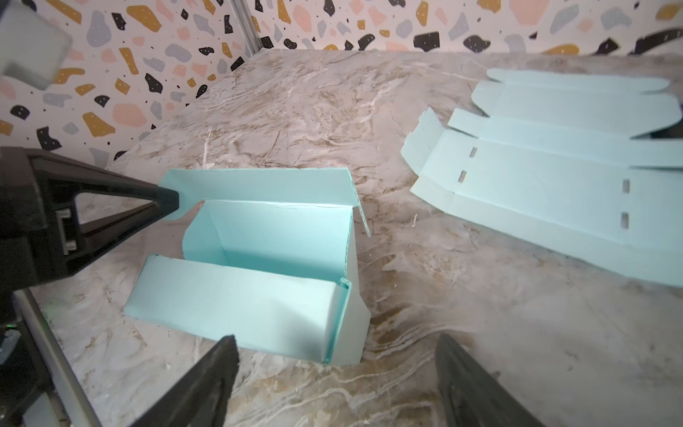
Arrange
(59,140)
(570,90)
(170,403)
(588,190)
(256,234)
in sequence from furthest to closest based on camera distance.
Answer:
1. (59,140)
2. (570,90)
3. (588,190)
4. (256,234)
5. (170,403)

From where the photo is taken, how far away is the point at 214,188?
0.20 m

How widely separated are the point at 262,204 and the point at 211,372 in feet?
0.44

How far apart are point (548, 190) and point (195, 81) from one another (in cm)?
80.3

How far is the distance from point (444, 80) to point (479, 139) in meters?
0.17

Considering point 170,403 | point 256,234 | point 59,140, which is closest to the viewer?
point 170,403

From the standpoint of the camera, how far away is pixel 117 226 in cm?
17.5

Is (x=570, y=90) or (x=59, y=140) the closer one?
(x=570, y=90)

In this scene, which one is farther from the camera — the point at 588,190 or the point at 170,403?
the point at 588,190

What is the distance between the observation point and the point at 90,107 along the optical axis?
514mm

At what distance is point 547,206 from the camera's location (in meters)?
0.25

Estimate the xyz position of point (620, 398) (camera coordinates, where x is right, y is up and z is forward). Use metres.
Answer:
(0.192, -0.118, 0.161)

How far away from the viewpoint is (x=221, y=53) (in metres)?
0.70

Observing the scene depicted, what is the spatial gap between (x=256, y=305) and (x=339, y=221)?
7.9 cm

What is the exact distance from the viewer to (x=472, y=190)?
281 mm

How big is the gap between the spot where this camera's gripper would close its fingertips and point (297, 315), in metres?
0.04

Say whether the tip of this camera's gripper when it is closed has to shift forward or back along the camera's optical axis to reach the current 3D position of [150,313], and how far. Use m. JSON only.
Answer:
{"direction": "forward", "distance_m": 0.056}

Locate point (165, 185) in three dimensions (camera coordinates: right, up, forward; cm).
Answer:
(-13.6, 1.9, 19.3)

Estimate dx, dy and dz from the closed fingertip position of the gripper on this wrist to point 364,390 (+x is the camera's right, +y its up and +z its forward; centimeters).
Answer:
(2.4, -8.5, 9.9)

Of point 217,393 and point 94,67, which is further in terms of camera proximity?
point 94,67

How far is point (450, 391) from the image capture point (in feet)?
0.27

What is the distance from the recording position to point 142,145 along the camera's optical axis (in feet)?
1.73

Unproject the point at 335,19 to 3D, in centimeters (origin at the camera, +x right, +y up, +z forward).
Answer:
(0.0, 44.5, 59.9)

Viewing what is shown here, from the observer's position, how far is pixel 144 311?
0.499 feet

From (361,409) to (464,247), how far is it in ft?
0.54

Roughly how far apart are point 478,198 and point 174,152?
533 millimetres

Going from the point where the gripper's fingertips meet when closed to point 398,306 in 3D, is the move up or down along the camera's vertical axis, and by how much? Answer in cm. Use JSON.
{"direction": "down", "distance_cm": 3.4}
